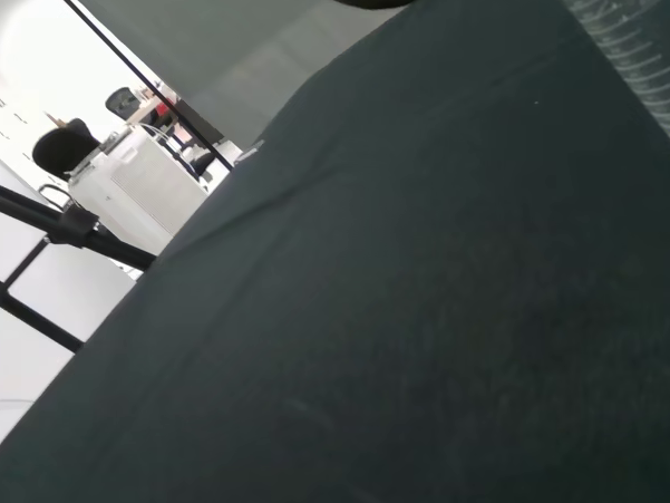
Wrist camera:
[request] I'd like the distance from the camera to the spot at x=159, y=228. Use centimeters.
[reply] 263.7 centimeters.
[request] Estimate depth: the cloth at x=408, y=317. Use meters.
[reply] 0.258 meters.
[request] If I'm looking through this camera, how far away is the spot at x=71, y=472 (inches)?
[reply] 15.5 inches.
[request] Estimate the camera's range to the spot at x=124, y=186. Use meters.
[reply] 2.586 meters.
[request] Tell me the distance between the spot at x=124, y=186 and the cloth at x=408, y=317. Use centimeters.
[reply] 248.2 centimeters.
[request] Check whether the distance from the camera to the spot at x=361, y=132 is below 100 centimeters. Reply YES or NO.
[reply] YES.
